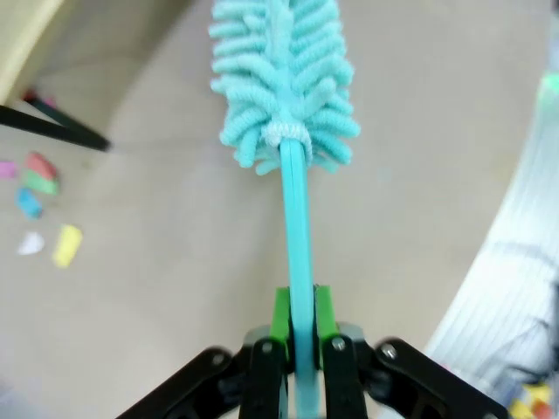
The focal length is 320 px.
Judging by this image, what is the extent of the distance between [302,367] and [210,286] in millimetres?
189

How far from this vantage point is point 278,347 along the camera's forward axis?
0.335 feet

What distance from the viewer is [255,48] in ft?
0.414

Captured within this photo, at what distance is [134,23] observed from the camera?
0.272m

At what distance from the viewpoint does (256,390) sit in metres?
0.083

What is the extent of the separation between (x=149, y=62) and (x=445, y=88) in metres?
0.310

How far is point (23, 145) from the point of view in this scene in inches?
10.70

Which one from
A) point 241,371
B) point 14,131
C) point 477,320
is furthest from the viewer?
point 477,320

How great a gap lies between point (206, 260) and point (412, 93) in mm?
262

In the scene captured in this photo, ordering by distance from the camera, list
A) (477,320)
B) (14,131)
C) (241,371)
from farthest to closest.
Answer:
(477,320)
(14,131)
(241,371)

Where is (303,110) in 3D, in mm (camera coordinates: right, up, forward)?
(8, 42, 123)

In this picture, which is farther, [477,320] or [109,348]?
[477,320]

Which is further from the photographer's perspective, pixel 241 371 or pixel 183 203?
pixel 183 203

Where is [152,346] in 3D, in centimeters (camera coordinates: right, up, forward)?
(-13.6, -13.8, 29.2)

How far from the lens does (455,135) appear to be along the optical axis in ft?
0.963

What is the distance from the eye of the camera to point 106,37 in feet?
0.889

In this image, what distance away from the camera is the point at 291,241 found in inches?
4.81

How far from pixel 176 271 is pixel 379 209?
202mm

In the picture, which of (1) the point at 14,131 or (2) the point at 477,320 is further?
(2) the point at 477,320

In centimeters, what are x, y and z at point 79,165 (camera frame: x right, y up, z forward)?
(-20.9, 5.1, 27.7)

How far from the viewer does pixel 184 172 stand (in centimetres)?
28.3

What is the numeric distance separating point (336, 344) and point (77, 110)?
0.331 m

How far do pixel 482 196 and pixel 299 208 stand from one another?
27.6 cm
